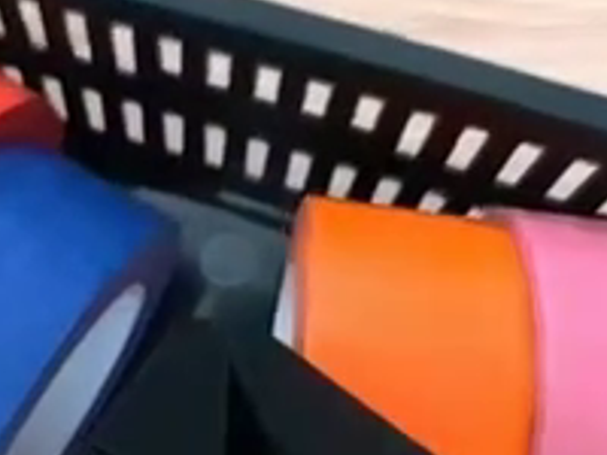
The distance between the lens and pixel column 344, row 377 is 10.7 cm.
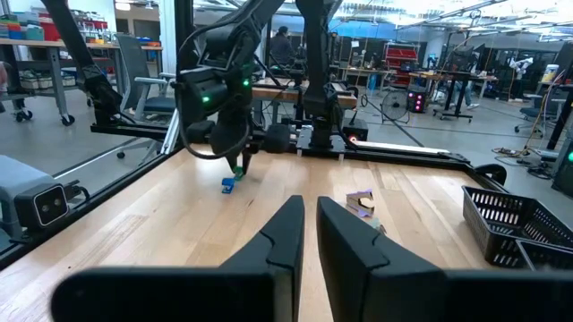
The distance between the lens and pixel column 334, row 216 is 8.6 cm.
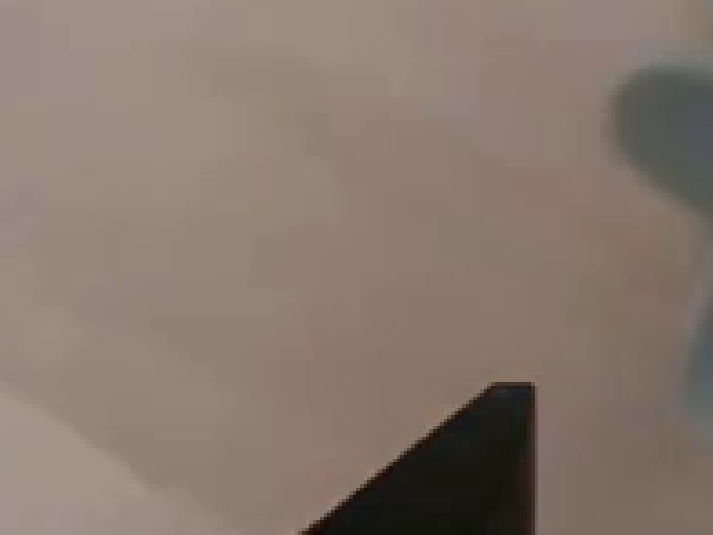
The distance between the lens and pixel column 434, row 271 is 13.4 cm.
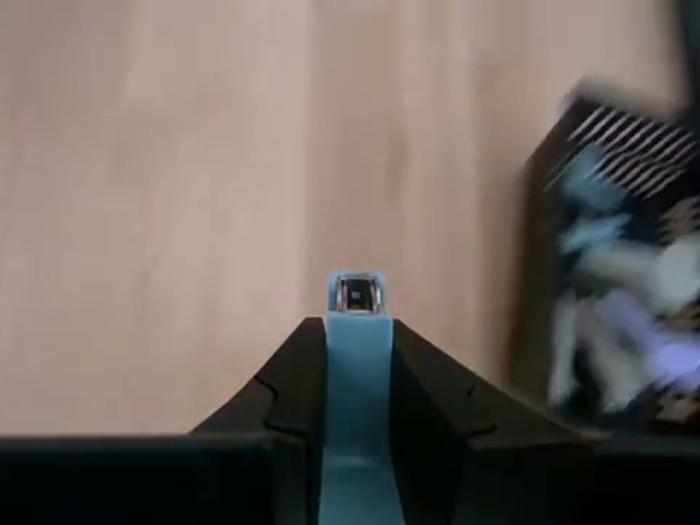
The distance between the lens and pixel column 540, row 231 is 23.7 cm.
